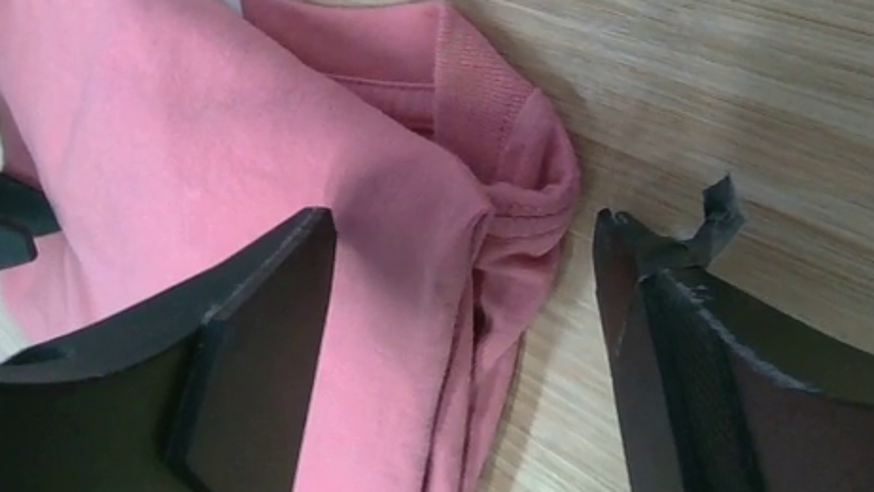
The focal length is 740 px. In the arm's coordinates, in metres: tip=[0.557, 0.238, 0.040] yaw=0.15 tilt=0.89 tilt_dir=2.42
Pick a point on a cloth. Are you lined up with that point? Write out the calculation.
Cloth: at (176, 122)
Spot straight below the gripper: (461, 228)
Gap right in the image: about -0.090 m
Gap up in the image: about 0.011 m
Image right, in the arm's axes = (cos(yaw), sin(yaw)) = (cos(0.15), sin(0.15)) = (0.989, 0.149)
Image up, in the arm's axes = (-sin(yaw), cos(yaw)) = (-0.149, 0.989)
Move = gap right * image right + gap up * image up = -0.090 * (0.989, 0.149) + 0.011 * (-0.149, 0.989) = (-0.091, -0.003) m
Goal = tip + move = (0.557, 0.238) + (-0.091, -0.003) = (0.466, 0.235) m
Length of the move = sqrt((-0.091)^2 + (-0.003)^2) = 0.091 m
Lined up (within 0.02 m)? 0.091 >= 0.02, so no
